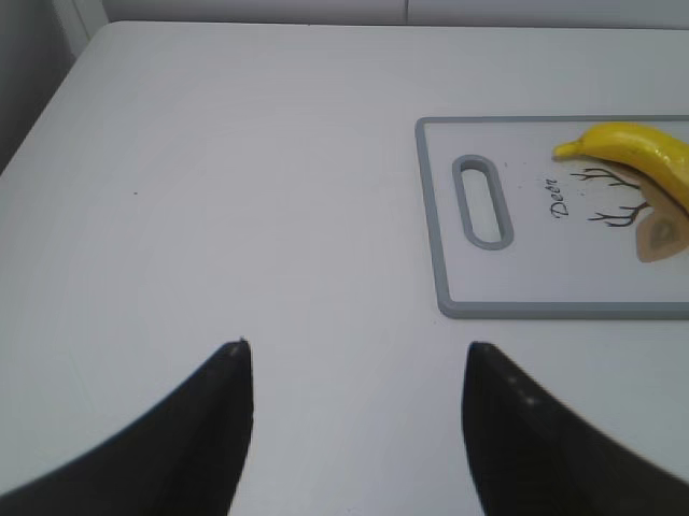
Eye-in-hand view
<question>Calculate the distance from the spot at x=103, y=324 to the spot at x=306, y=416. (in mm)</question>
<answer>168</answer>
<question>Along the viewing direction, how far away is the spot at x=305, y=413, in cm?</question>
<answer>34.7</answer>
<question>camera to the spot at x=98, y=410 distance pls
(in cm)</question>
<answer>35.0</answer>
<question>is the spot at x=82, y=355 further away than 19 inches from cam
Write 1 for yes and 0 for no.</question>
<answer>0</answer>
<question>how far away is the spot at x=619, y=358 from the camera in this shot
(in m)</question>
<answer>0.372</answer>
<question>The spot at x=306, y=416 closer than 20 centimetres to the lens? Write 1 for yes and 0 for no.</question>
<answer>0</answer>
